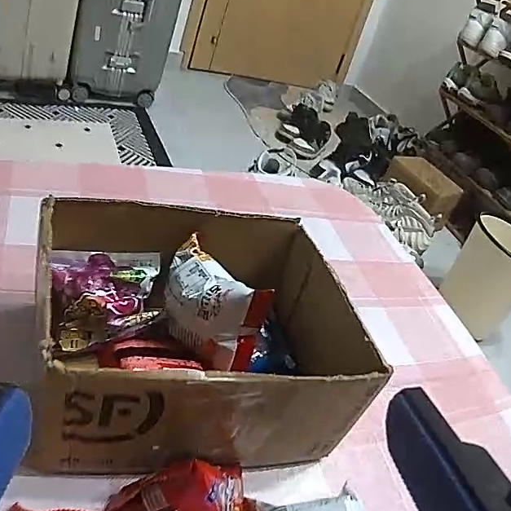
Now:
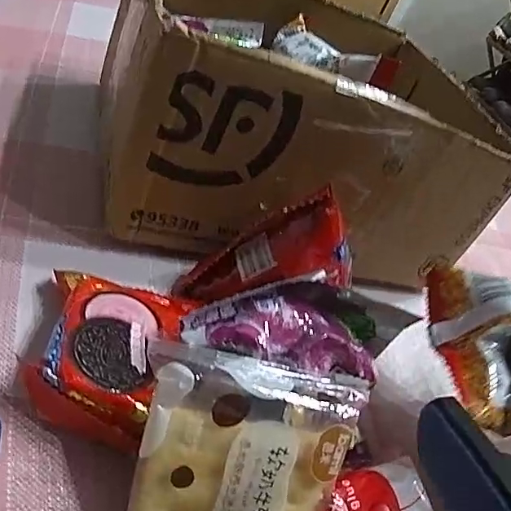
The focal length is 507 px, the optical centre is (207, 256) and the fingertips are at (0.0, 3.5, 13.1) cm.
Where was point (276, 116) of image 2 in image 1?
[146, 405]
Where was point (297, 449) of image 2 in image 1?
out of view
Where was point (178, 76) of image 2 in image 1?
[66, 394]
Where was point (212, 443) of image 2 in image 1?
out of view
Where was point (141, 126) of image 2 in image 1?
[51, 414]
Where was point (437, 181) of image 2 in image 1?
[299, 406]
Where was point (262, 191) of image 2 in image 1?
[152, 440]
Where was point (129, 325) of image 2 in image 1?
out of view
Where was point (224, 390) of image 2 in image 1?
out of view
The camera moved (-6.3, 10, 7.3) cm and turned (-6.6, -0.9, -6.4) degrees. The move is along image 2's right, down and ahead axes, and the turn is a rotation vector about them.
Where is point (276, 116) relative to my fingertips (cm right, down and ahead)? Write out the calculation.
Same point in image 1: (146, 405)
Lens distortion: small
With the camera's turn undone = (146, 405) rotated by (6.6, 0.9, 6.4) degrees = (143, 336)
Parallax in y = 336 − 116 = 220 px
Pixels from centre = 336 − 256 = 80 px
Depth = (focal length × move down − pixels from centre × move ahead) ÷ parallax = (507 × 10 − 80 × 7.3) ÷ 220 = (5070 − 584) ÷ 220 = 4486 ÷ 220 = 20.4 cm
Right of the camera ≈ 2.9 cm
Down from the camera ≈ -5.8 cm
Offset = (right, down, depth) − fingertips = (2.9, -5.8, 20.4) − (0.0, 3.5, 13.1) = (2.9, -9.3, 7.3) cm
Is that point where the fingertips would close? no
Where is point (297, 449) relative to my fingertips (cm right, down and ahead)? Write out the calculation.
Same point in image 1: out of view, so can't triangulate
Estimated depth ≈ 14.8 cm
Right of the camera ≈ 2.8 cm
Down from the camera ≈ 6.0 cm
Offset = (right, down, depth) − fingertips = (2.8, 6.0, 14.8) − (0.0, 3.5, 13.1) = (2.8, 2.5, 1.7) cm
Is that point where the fingertips would close? no
